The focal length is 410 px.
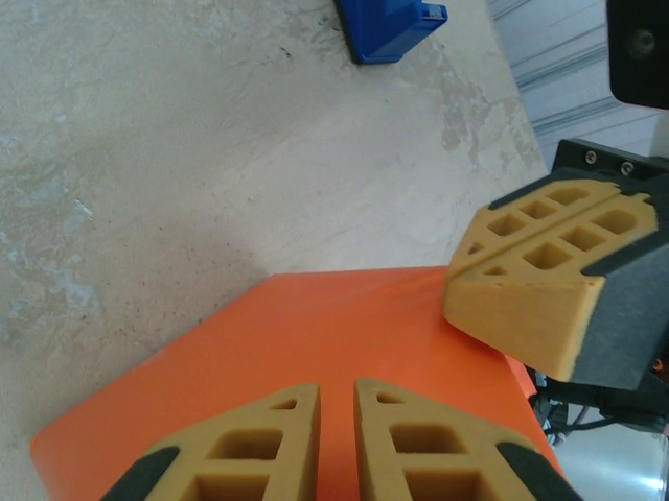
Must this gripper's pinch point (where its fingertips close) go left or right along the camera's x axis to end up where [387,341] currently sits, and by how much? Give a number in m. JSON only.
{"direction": "right", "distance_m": 0.019}

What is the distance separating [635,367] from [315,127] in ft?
0.827

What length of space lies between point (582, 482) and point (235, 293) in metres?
0.593

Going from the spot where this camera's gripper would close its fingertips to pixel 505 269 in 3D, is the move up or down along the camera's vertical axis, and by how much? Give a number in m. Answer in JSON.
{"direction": "up", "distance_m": 0.028}

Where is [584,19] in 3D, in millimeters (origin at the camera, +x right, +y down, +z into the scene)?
(340, -306, 539)

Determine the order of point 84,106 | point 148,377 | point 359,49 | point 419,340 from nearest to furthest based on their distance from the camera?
point 419,340
point 148,377
point 84,106
point 359,49

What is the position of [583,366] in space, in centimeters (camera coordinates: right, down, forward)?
(7.3, 3.4, 11.6)

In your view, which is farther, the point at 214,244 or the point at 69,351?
the point at 214,244

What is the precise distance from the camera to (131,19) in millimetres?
232

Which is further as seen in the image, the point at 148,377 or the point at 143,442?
the point at 148,377

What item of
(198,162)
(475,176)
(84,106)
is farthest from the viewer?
(475,176)

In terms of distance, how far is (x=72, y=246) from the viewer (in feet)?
0.664

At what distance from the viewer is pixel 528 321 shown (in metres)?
0.113

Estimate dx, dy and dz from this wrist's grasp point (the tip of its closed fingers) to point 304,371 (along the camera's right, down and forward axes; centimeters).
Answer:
(-1.0, 0.9, 5.0)

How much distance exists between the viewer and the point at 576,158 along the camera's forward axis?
0.163m

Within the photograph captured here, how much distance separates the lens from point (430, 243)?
15.42 inches

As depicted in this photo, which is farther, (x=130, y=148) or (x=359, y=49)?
(x=359, y=49)

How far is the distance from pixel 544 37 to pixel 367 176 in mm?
434

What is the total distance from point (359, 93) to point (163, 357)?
0.260 metres

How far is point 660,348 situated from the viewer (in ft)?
0.415

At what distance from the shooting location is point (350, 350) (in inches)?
5.70

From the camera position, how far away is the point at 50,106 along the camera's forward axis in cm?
20.2

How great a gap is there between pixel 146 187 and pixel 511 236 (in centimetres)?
19.2

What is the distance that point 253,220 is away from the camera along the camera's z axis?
270mm

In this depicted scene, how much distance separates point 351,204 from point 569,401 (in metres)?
0.357

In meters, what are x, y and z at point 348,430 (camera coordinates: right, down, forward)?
(0.005, 0.049, 0.110)

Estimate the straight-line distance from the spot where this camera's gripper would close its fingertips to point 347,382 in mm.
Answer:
35
